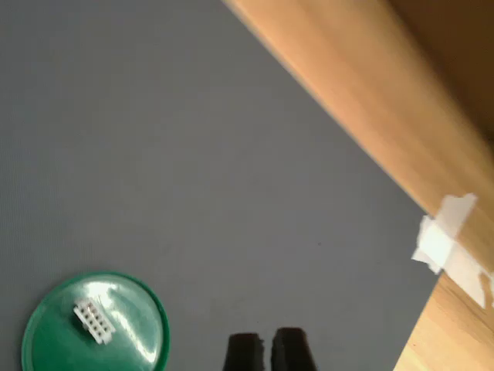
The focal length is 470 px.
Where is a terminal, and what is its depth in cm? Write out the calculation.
Location: (93, 321)
Edge pixels: (80, 300), (108, 342)
Span in the image = √((108 − 80)² + (342 − 300)²) = 50 px
Actual span ≈ 3.2 cm
Distance = focal length × actual span ÷ span in the image = 470 × 3.2 ÷ 50 = 30.1 cm
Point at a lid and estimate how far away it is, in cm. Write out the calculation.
Location: (136, 344)
Edge pixels: (28, 321), (167, 321)
Span in the image = 167 − 28 = 139 px
Actual span ≈ 8.3 cm
Distance = focal length × actual span ÷ span in the image = 470 × 8.3 ÷ 139 = 28.1 cm
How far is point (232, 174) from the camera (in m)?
0.358
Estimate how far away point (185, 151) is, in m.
0.346
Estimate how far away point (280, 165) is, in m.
0.376
